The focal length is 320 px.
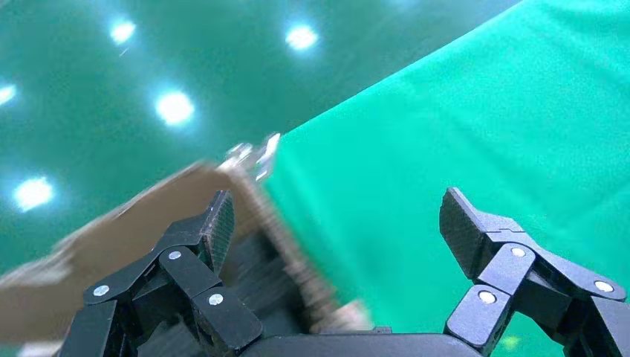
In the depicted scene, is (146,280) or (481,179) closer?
(146,280)

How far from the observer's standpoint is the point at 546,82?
19.11 inches

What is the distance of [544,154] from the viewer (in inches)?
17.48

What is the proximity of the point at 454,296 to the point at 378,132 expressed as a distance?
236 millimetres

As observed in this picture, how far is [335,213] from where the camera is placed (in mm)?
428

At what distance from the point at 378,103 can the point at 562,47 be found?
31.2 cm

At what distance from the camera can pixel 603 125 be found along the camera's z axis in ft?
1.490

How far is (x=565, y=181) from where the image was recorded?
1.405 ft

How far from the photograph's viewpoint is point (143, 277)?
3.97 inches

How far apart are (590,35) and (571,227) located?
12.98 inches

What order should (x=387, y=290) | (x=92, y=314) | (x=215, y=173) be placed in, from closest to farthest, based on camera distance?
(x=92, y=314)
(x=215, y=173)
(x=387, y=290)

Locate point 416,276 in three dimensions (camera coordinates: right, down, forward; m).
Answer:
(0.124, 0.115, 0.397)

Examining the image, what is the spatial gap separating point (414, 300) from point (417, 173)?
16.5 centimetres

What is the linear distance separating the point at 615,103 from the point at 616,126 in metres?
0.039

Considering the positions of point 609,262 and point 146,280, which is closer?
point 146,280

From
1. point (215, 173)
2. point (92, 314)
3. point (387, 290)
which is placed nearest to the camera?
point (92, 314)

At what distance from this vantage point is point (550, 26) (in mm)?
522

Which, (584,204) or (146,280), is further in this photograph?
(584,204)

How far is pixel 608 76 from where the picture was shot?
48.3cm

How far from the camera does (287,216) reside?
0.429 m

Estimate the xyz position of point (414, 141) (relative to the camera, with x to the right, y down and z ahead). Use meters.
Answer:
(0.140, -0.058, 0.460)

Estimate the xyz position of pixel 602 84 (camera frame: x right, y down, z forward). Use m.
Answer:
(0.428, -0.146, 0.478)

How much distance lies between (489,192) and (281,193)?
0.279 meters
